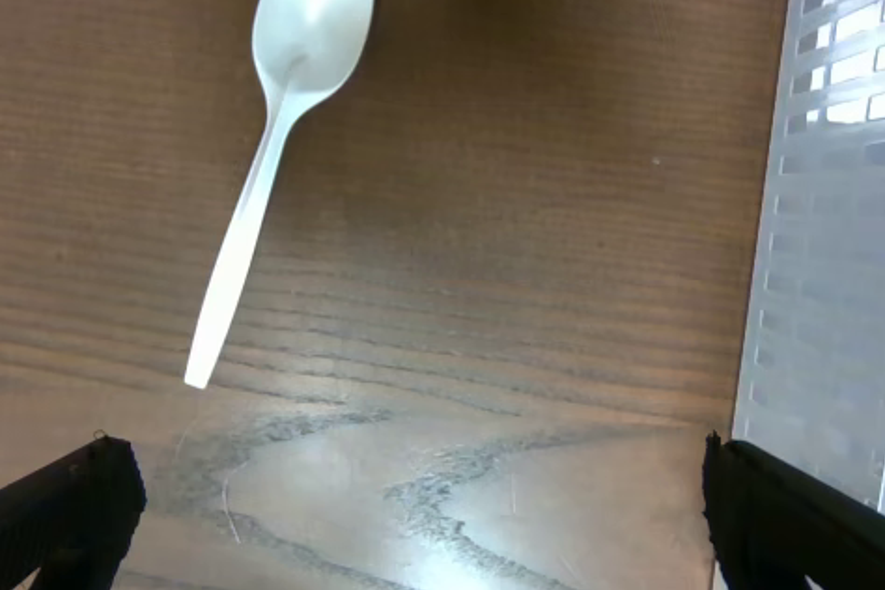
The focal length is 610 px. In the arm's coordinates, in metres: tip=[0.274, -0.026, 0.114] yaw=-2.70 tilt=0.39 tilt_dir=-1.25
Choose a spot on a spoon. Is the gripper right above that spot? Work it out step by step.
Spoon: at (312, 17)
Where the gripper would land: (394, 327)
Offset right in the picture: about -0.029 m
Offset up in the picture: about 0.108 m
Picture right, in the arm's axes = (cos(yaw), sin(yaw)) = (cos(-2.70), sin(-2.70)) = (-0.904, -0.427)
Picture up, in the arm's axes = (-sin(yaw), cos(yaw)) = (0.427, -0.904)
Move = offset right * picture right + offset up * picture up = -0.029 * (-0.904, -0.427) + 0.108 * (0.427, -0.904) = (0.072, -0.085) m
Goal = tip + move = (0.274, -0.026) + (0.072, -0.085) = (0.346, -0.111) m
Length of the move = sqrt(0.072^2 + (-0.085)^2) = 0.111 m
Lined up (within 0.02 m)? 0.111 >= 0.02, so no
